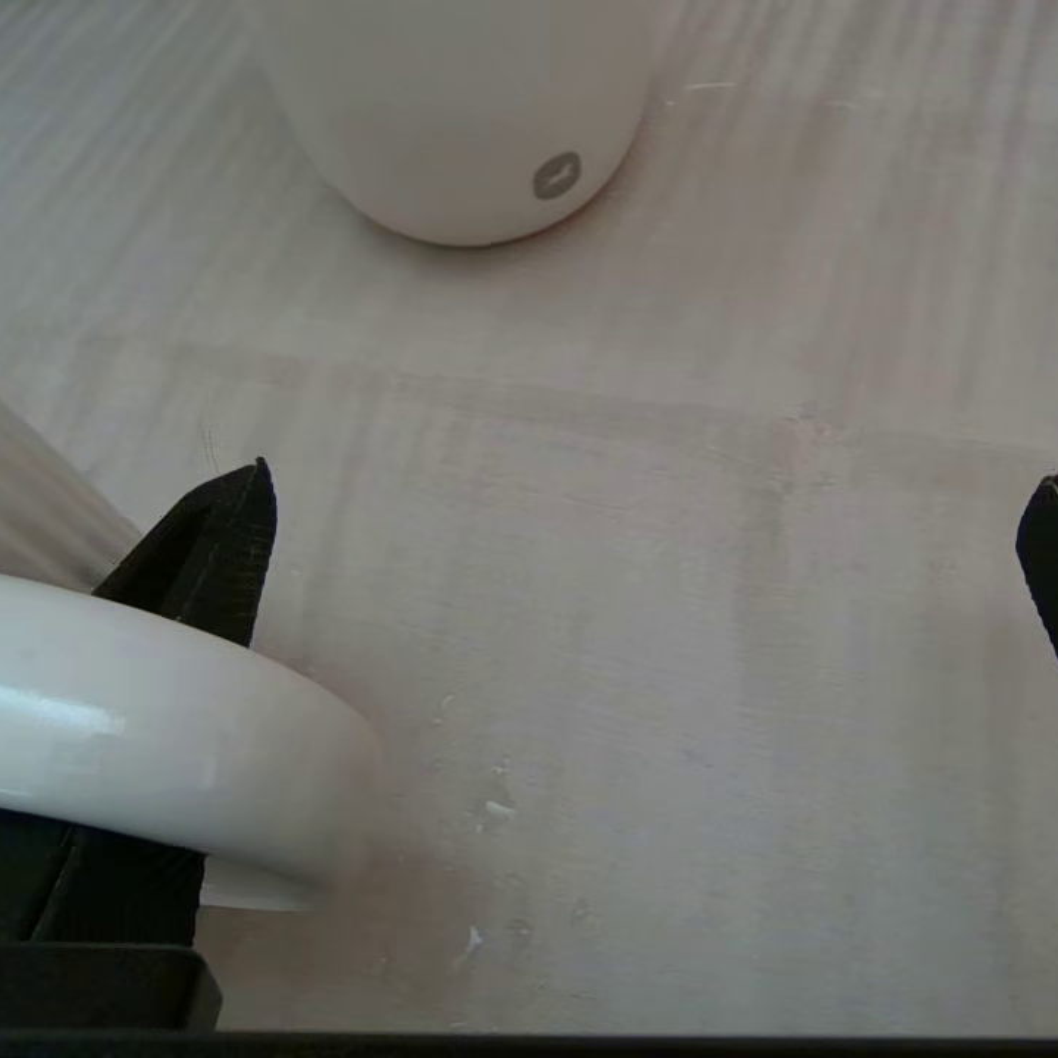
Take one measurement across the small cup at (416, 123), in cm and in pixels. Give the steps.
Physical size ~ 6.6 cm
Edge pixels: (290, 123), (638, 123)
Size in the image = 638 - 290 = 348 px
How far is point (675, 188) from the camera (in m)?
0.192
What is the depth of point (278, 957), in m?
0.134
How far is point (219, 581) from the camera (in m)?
0.095
